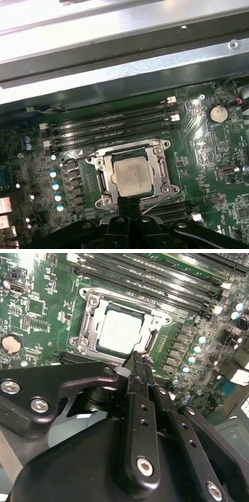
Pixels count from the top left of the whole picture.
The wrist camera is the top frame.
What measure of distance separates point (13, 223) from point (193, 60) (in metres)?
0.250

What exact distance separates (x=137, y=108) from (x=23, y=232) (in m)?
0.205

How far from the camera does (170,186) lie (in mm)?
246

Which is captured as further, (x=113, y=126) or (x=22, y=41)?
(x=22, y=41)

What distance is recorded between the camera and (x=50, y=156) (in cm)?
24.3

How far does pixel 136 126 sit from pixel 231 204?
0.482 ft

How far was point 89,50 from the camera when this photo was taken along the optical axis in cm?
9.7

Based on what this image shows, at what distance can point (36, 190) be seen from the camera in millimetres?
244

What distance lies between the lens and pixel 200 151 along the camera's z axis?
0.817 feet

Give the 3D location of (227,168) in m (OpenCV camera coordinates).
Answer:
(0.117, 0.050, 0.237)

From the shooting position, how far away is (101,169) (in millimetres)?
244

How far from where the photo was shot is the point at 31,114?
22.4cm

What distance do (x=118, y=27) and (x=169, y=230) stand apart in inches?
9.85

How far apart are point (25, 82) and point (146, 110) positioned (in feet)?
0.541

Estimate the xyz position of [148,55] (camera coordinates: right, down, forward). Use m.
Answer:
(0.011, -0.033, 0.099)

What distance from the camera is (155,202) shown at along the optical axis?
0.246 meters

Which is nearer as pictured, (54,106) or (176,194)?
(54,106)

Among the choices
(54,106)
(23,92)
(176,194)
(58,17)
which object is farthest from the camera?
(58,17)

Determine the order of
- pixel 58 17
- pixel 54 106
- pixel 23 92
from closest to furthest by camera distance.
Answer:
1. pixel 23 92
2. pixel 54 106
3. pixel 58 17

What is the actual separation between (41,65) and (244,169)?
0.250m

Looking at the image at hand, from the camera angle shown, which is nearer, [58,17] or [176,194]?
[176,194]

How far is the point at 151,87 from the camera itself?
208mm

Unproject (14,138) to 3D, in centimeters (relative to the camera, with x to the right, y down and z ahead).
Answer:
(-13.5, 1.7, 24.4)
